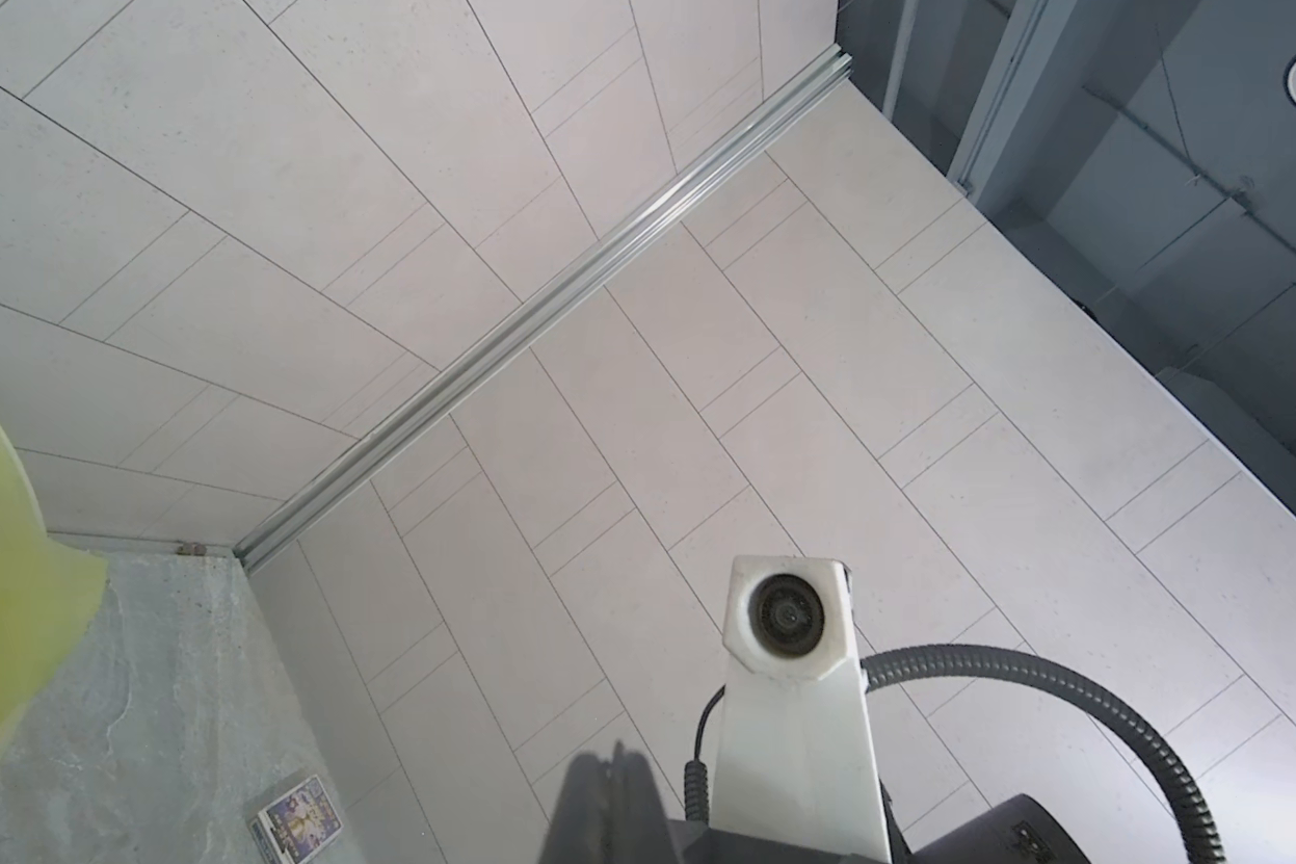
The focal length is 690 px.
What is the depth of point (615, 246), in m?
0.846
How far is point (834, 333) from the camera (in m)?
0.771
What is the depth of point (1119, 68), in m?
1.921
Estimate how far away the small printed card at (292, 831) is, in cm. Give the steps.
Real size ≈ 7.7 cm
Opposite edges: (262, 852), (332, 805)
Apparent size = sqrt((332 - 262)^2 + (852 - 805)^2) = 84 px
Distance from the camera = focal length * real size / apparent size = 690 * 7.7 / 84 = 63.2 cm
